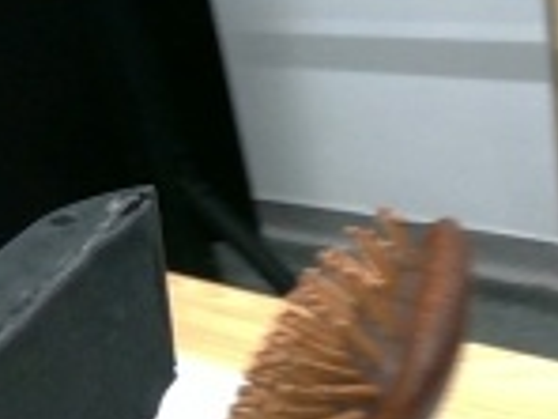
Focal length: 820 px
depth of pixel [28, 134]
Tell me briefly.
Answer:
162 centimeters, roughly.
Estimate how far from the lens pixel [220, 137] is. Tell me briefly.
Answer:
Depth: 162 centimeters.
Estimate the distance between the camera and pixel [318, 239]. Tell me briefly.
Answer:
Somewhere near 189 centimeters.
how far is it pixel [88, 235] to pixel [544, 390]
Tell me briefly.
Answer:
Approximately 43 centimeters.
